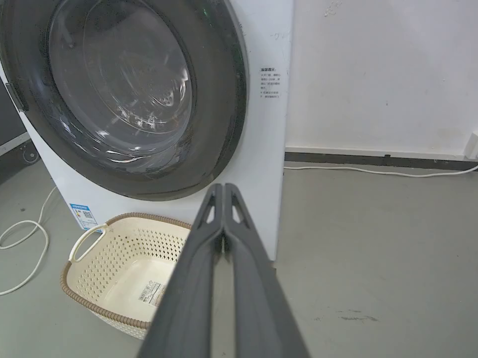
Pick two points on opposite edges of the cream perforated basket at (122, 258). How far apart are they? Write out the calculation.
Physical span ≈ 25.9 cm
Endpoints: (98, 316), (142, 213)
Span in the image = √((142 - 98)² + (316 - 213)²) = 112 px
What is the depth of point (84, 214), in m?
0.734
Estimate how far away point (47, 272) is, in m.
0.701
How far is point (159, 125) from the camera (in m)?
0.515
